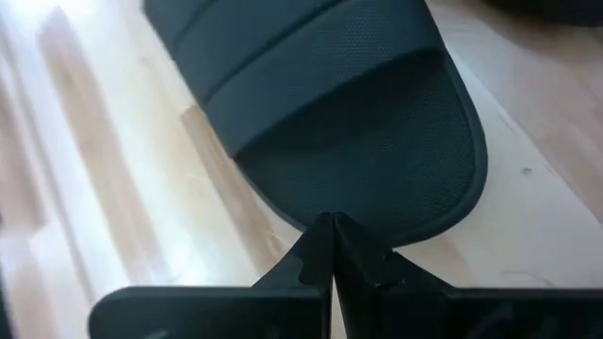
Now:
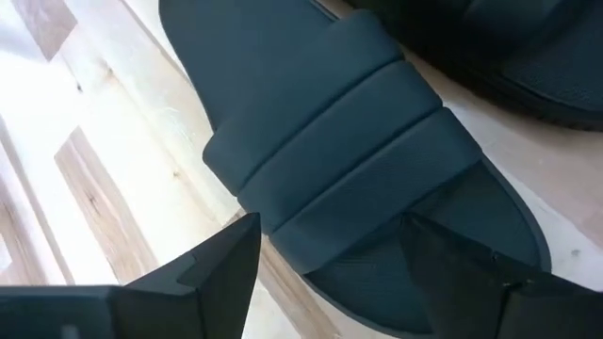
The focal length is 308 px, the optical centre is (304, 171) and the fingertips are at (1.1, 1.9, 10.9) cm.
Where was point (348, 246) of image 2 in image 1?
[270, 126]
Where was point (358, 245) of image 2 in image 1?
[285, 133]
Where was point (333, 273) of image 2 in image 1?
[263, 164]
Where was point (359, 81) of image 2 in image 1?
out of view
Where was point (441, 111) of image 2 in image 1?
out of view
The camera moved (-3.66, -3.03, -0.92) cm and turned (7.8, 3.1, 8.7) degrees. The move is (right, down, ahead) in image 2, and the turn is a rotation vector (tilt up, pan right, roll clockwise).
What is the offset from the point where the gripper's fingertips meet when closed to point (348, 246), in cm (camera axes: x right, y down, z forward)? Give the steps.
Match in image 1: (270, 126)
Lens distortion: small
Corrected for the turn = (270, 126) rotated by (-7.8, -3.1, -8.7) degrees = (250, 175)
Shift in x = 250 - 348 = -98 px
Pixels from centre = 250 - 304 = -54 px
Depth = (focal length * move right - pixels from centre * move ahead) / shift = (308 * (-3.66) - (-54) * (-0.92)) / (-98) = (-1127.28 - 49.68) / (-98) = -1176.96 / (-98) = 12.0 cm
Right of the camera = (x - centre x) * depth / focal length = (348 - 304) * 12.0 / 308 = 1.7 cm
Down from the camera = (y - centre y) * depth / focal length = (246 - 171) * 12.0 / 308 = 2.9 cm
From the fingertips = (right, down, depth) - fingertips = (1.7, 2.9, 12.0) - (1.1, 1.9, 10.9) = (0.6, 1.0, 1.1) cm
Would the fingertips close on that exact spot? maybe
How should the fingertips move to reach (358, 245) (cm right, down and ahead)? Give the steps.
Match in image 1: (285, 133)
Lens distortion: small
Corrected for the turn = (285, 133) rotated by (-7.8, -3.1, -8.7) degrees = (266, 179)
Shift in x = 266 - 358 = -92 px
Pixels from centre = 266 - 304 = -38 px
Depth = (focal length * move right - pixels from centre * move ahead) / shift = (308 * (-3.66) - (-38) * (-0.92)) / (-92) = (-1127.28 - 34.96) / (-92) = -1162.24 / (-92) = 12.6 cm
Right of the camera = (x - centre x) * depth / focal length = (358 - 304) * 12.6 / 308 = 2.2 cm
Down from the camera = (y - centre y) * depth / focal length = (245 - 171) * 12.6 / 308 = 3.0 cm
From the fingertips = (right, down, depth) - fingertips = (2.2, 3.0, 12.6) - (1.1, 1.9, 10.9) = (1.1, 1.1, 1.7) cm
Would the fingertips close on that exact spot? maybe
